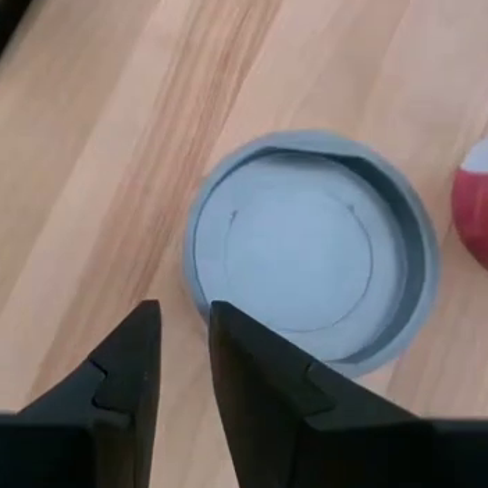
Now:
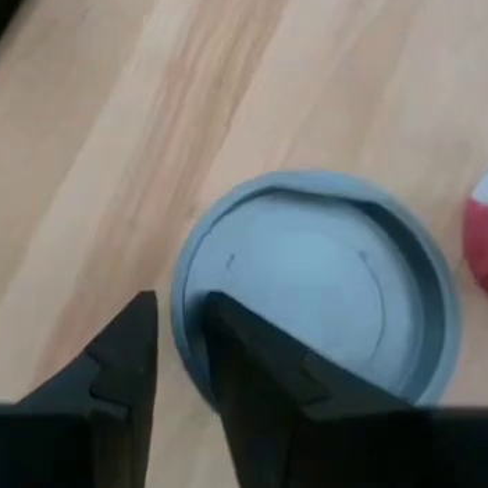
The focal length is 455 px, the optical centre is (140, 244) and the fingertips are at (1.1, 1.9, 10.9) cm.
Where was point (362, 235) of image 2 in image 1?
[352, 191]
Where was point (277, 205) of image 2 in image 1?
[275, 163]
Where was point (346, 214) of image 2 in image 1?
[339, 172]
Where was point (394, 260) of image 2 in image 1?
[381, 212]
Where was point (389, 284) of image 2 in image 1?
[377, 232]
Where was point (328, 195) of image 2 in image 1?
[326, 154]
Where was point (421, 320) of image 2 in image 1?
[408, 265]
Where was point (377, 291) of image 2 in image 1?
[365, 238]
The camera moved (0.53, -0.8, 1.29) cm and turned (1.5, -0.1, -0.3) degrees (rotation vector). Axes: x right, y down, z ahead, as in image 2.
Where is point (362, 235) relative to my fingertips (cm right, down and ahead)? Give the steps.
In image 1: (352, 191)
Lens distortion: small
Corrected for the turn = (352, 191) rotated by (-1.5, 0.1, 0.3) degrees = (353, 204)
Shift in y = 204 - 235 = -31 px
Pixels from centre = 204 - 244 = -40 px
Depth = (focal length · move down - pixels from centre · move ahead) / shift = (455 · (-0.8) - (-40) · 1.29) / (-31) = (-364 - (-51.6)) / (-31) = -312.4 / (-31) = 10.1 cm
Right of the camera = (x - centre x) · depth / focal length = (362 - 140) · 10.1 / 455 = 4.9 cm
Down from the camera = (y - centre y) · depth / focal length = (235 - 244) · 10.1 / 455 = -0.2 cm
From the fingertips = (right, down, depth) - fingertips = (4.9, -0.2, 10.1) - (1.1, 1.9, 10.9) = (3.8, -2.1, -0.8) cm
Is that point where the fingertips would close? no
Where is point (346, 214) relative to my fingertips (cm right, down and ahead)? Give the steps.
In image 1: (339, 172)
Lens distortion: small
Corrected for the turn = (339, 172) rotated by (-1.5, 0.1, 0.3) degrees = (340, 185)
Shift in y = 185 - 214 = -29 px
Pixels from centre = 185 - 244 = -59 px
Depth = (focal length · move down - pixels from centre · move ahead) / shift = (455 · (-0.8) - (-59) · 1.29) / (-29) = (-364 - (-76.11)) / (-29) = -287.89 / (-29) = 9.9 cm
Right of the camera = (x - centre x) · depth / focal length = (346 - 140) · 9.9 / 455 = 4.5 cm
Down from the camera = (y - centre y) · depth / focal length = (214 - 244) · 9.9 / 455 = -0.7 cm
From the fingertips = (right, down, depth) - fingertips = (4.5, -0.7, 9.9) - (1.1, 1.9, 10.9) = (3.4, -2.6, -1.0) cm
Is that point where the fingertips would close? no
